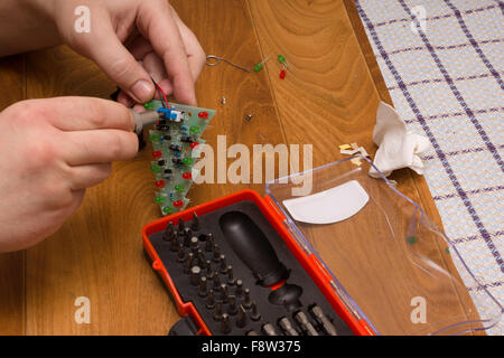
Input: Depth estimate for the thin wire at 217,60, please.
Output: Roughly 24.4 inches.
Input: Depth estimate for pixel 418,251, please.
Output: Roughly 21.1 inches.
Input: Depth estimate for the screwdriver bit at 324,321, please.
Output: Roughly 19.2 inches.
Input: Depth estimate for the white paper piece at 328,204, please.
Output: Roughly 21.8 inches.
